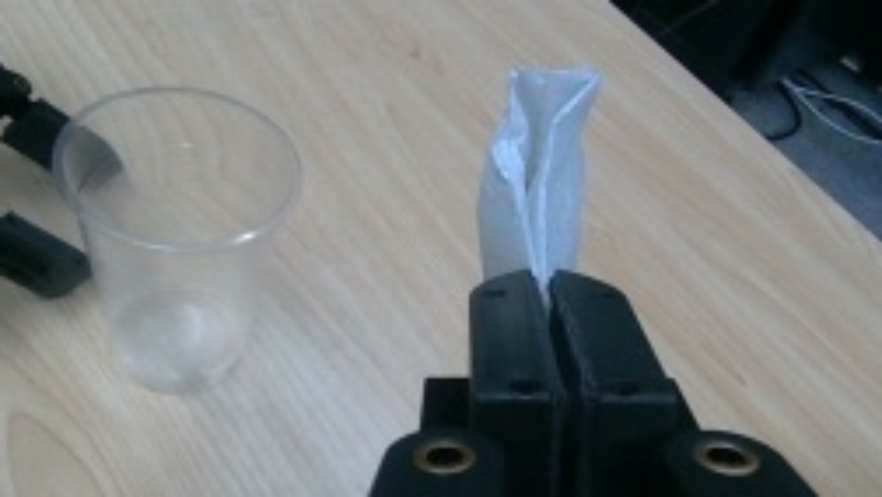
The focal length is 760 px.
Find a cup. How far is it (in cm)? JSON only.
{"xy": [173, 159], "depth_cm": 25.8}
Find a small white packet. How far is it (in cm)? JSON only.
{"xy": [530, 201], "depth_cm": 12.6}
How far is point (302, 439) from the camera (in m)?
0.28
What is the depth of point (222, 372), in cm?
28.5
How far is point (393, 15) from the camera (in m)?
0.48
